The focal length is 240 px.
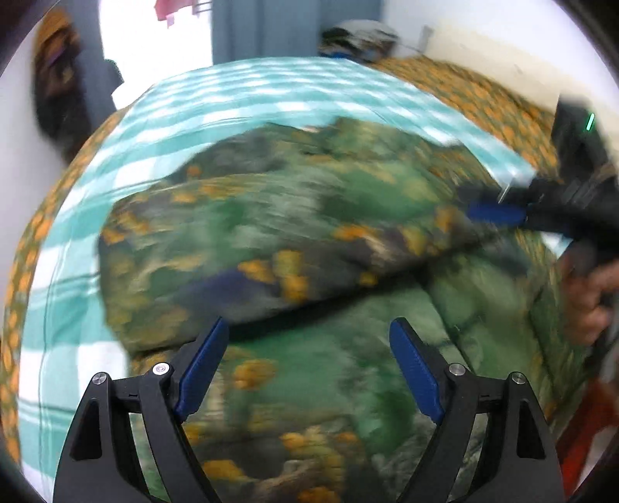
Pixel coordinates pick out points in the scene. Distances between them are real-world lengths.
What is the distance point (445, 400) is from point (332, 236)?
145 millimetres

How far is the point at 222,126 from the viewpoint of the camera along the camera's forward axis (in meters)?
0.432

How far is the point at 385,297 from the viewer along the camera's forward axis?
19.1 centimetres

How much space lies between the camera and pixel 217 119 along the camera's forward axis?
18.09 inches

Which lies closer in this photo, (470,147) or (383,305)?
(383,305)

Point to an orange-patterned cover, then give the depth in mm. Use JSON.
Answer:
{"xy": [484, 97], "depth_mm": 667}

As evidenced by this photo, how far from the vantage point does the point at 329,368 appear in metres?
0.162

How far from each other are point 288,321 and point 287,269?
0.042m

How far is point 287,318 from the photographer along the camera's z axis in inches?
7.20

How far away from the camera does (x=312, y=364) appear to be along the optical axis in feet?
0.535

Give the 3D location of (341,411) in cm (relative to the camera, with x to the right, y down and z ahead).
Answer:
(2.3, 11.0, 14.5)

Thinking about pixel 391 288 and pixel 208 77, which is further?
pixel 208 77

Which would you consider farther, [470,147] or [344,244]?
[470,147]

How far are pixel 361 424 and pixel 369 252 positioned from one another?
0.134m

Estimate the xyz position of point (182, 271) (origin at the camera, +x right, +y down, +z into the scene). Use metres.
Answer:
(-0.097, 0.011, 0.165)

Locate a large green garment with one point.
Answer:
[310,217]

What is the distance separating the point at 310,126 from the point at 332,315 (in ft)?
1.345

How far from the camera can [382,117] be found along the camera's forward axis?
0.539 meters

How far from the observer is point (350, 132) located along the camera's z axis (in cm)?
37.1
